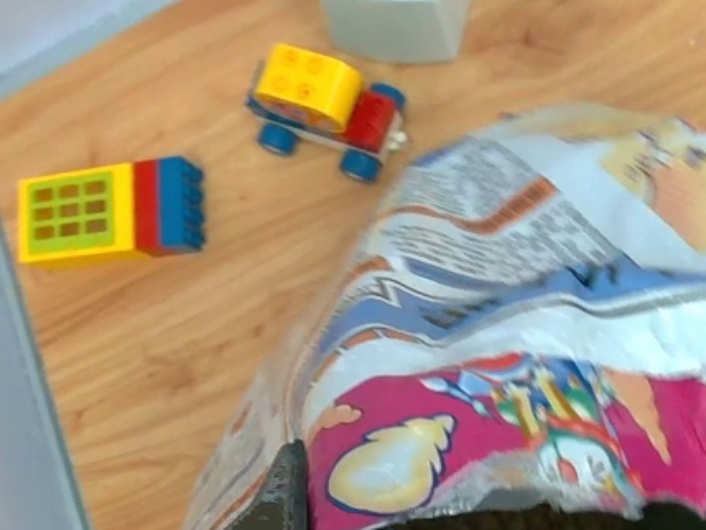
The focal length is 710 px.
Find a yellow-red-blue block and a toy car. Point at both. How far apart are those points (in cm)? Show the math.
Yellow-red-blue block: pixel (119, 209), depth: about 51.3 cm
Toy car: pixel (313, 102), depth: about 42.3 cm
Offset across the image: about 14.7 cm
Depth offset = 51.3 - 42.3 = 9.0 cm
Total distance = sqrt(offset across the image^2 + depth offset^2) = sqrt(14.7^2 + 9.0^2) = 17.2 cm
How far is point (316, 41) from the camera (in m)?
0.513
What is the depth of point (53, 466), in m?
0.578
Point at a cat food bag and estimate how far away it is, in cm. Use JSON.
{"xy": [609, 334], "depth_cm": 12.2}
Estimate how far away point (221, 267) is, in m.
0.525
